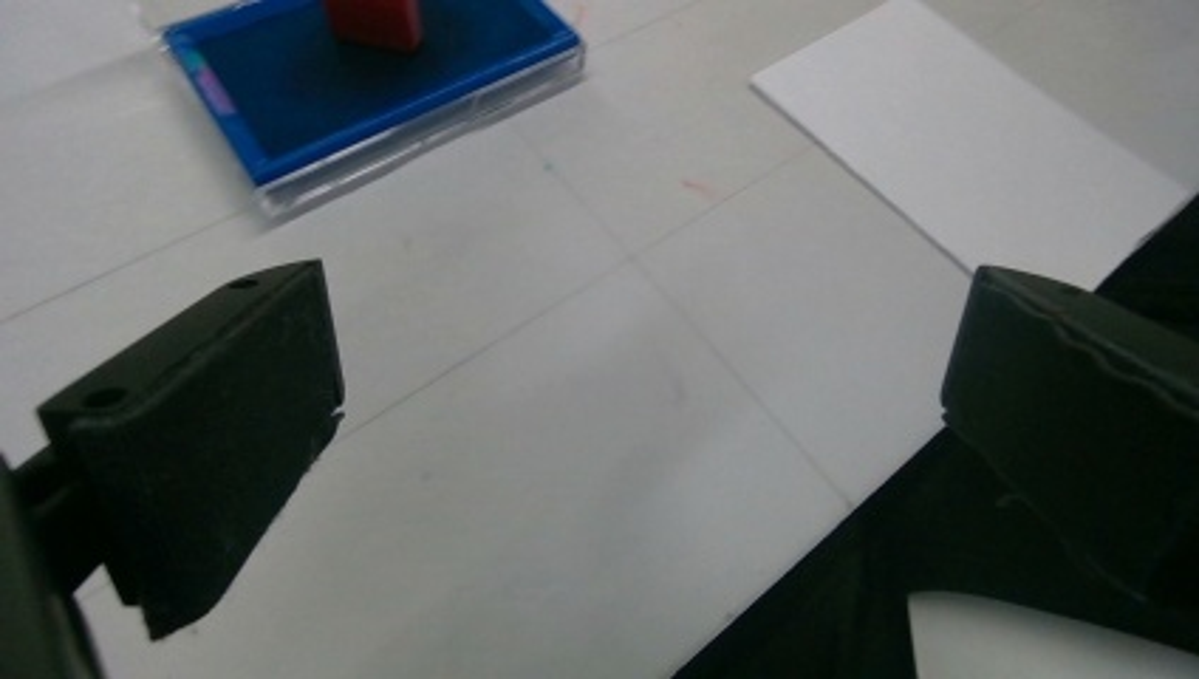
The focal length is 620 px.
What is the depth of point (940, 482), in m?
0.19
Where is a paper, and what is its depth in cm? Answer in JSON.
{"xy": [977, 140], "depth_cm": 25.4}
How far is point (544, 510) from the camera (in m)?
0.18
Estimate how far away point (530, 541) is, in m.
0.17
